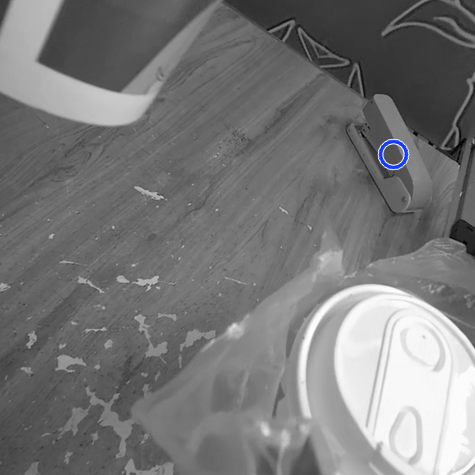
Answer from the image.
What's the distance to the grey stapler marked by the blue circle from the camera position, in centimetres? 51.0 cm
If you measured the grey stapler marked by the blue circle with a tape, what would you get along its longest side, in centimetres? 15.0 cm
